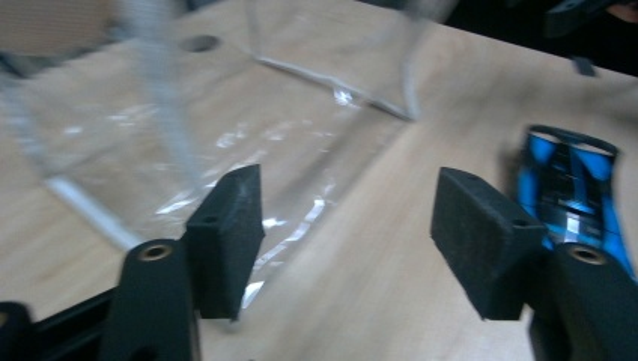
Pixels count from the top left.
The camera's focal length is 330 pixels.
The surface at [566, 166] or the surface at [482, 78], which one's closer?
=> The surface at [566, 166]
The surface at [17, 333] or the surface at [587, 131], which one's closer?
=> The surface at [17, 333]
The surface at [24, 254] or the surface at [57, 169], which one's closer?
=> The surface at [24, 254]
